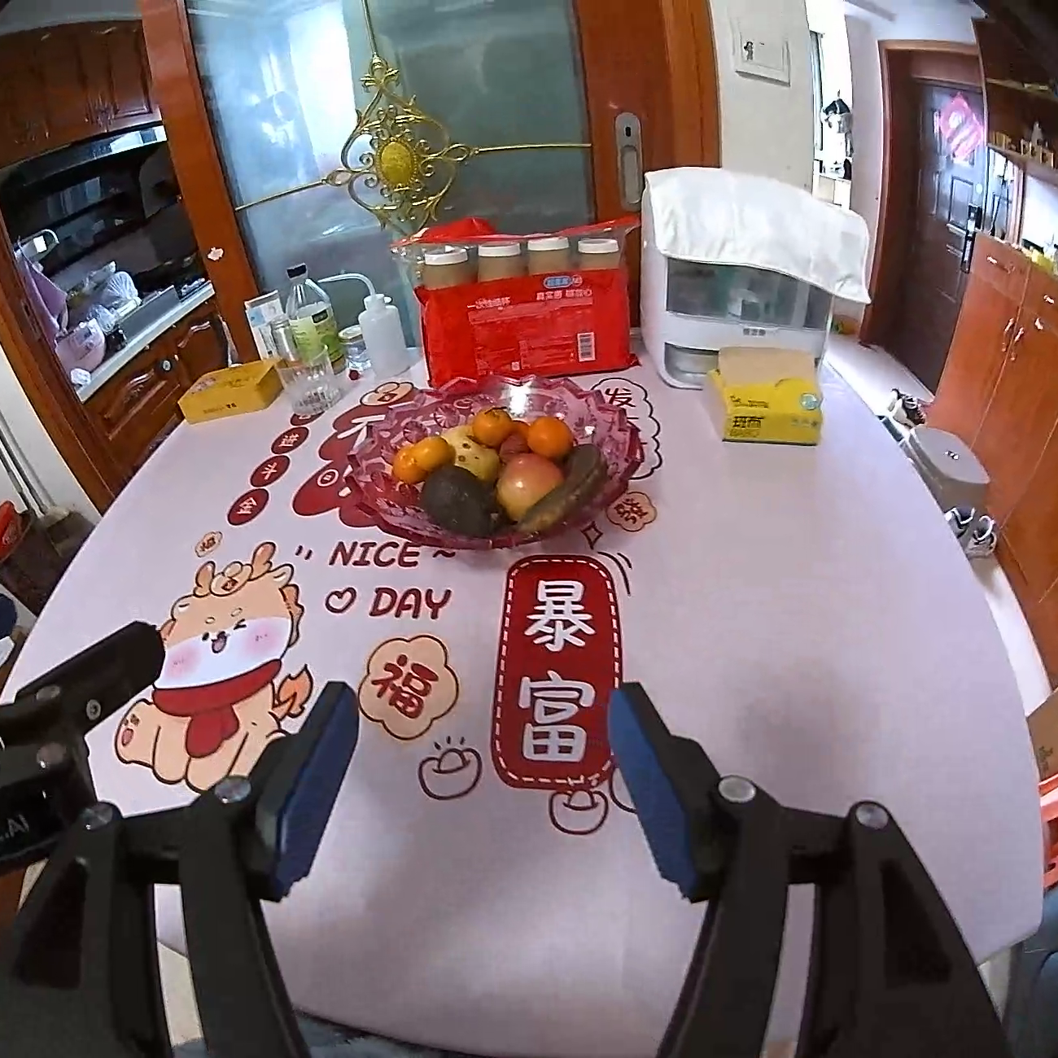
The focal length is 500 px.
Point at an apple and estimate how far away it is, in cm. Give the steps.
Location: (528, 479)
Endpoints: (499, 503), (548, 460)
Size in pixels = sqrt((548 - 499)^2 + (503 - 460)^2) = 65 px
Physical size: about 5.9 cm
Distance from the camera = focal length * physical size / size in pixels = 500 * 5.9 / 65 = 45.4 cm
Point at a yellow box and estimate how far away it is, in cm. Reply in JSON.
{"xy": [763, 391], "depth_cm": 49.4}
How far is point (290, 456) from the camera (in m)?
0.613
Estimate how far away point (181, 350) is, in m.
1.517
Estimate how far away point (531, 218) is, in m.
0.639
